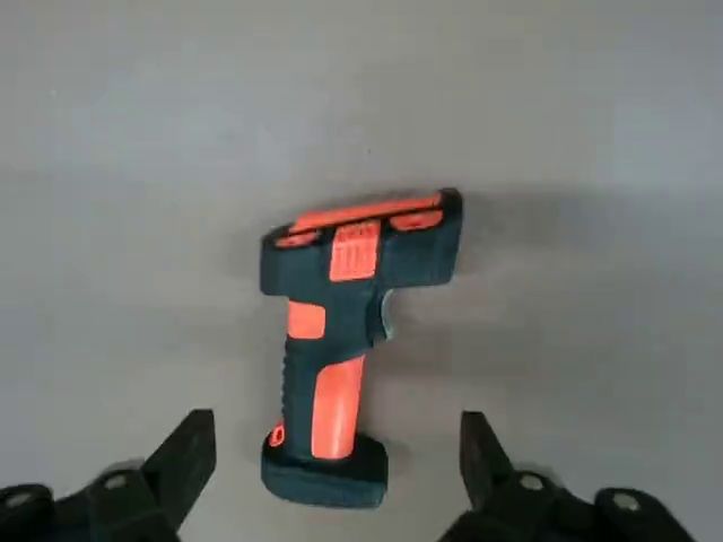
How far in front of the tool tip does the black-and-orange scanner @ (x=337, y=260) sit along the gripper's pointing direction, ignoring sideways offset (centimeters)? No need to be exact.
5
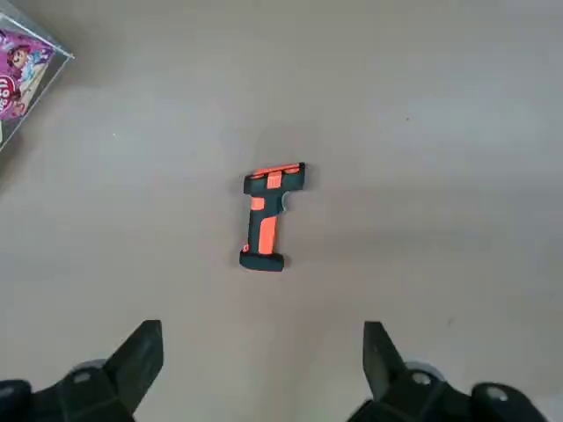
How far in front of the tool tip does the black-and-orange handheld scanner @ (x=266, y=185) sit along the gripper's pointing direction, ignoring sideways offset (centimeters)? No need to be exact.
41
